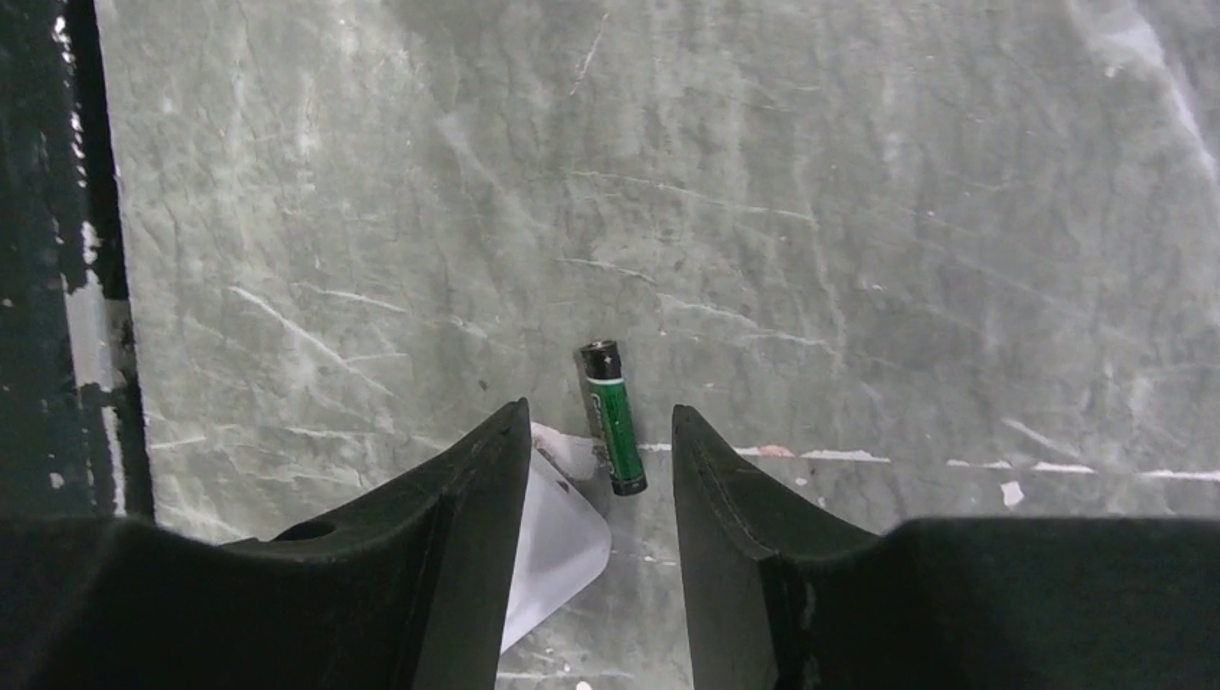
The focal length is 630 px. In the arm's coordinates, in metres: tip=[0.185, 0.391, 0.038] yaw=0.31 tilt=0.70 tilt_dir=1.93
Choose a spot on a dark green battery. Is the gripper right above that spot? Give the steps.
Dark green battery: pixel (599, 352)
Going straight down, the gripper lands at: (603, 397)
Error right in the picture ≈ 0.000 m
Error up in the picture ≈ 0.013 m
Picture right, in the arm's axes = (cos(yaw), sin(yaw)) = (cos(0.31), sin(0.31)) = (0.952, 0.305)
Picture up, in the arm's axes = (-sin(yaw), cos(yaw)) = (-0.305, 0.952)
Move = error right × picture right + error up × picture up = 0.000 × (0.952, 0.305) + 0.013 × (-0.305, 0.952) = (-0.004, 0.012) m
Goal = tip + move = (0.185, 0.391) + (-0.004, 0.012) = (0.181, 0.403) m
Distance to move = √((-0.004)² + 0.012²) = 0.013 m
Lined up (within 0.02 m)? 0.013 < 0.02, so yes
